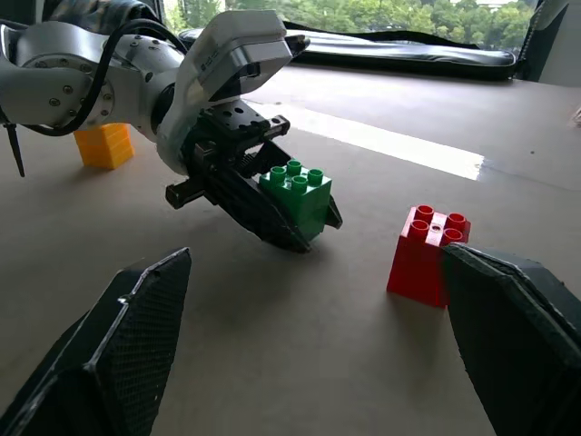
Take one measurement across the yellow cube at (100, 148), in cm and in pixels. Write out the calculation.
Physical span: about 4.2 cm
Endpoints: (80, 153), (130, 142)
Span in pixels = sqrt((130 - 80)^2 + (153 - 142)^2) = 51 px
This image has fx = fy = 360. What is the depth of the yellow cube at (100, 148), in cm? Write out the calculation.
Depth = focal length * physical span / span in pixels = 360 * 4.2 / 51 = 29.6 cm
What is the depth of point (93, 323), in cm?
6.3
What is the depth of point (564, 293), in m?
0.066
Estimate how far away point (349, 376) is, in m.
0.151
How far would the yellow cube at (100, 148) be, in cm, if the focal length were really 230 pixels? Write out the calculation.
Depth = focal length * physical span / span in pixels = 230 * 4.2 / 51 = 18.9 cm
